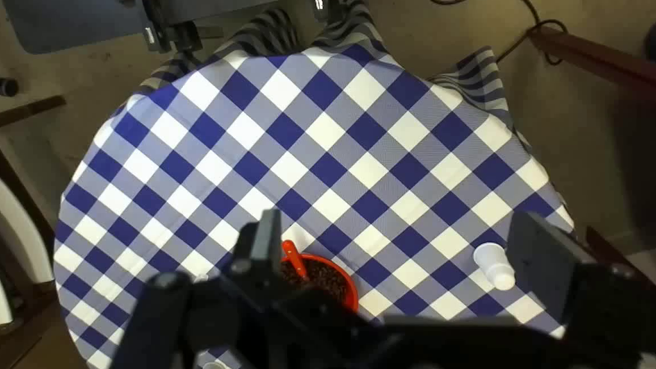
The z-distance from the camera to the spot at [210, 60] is 23.4 in.
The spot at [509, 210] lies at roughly 24.8 in from the camera.
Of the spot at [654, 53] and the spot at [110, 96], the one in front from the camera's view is the spot at [654, 53].
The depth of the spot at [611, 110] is 50.3 in.
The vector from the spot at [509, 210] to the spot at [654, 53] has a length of 35.8 in.
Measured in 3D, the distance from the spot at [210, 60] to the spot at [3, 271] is 37.2 in.
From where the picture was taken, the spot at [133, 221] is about 26.9 in away.
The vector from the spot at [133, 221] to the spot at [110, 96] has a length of 34.1 in.
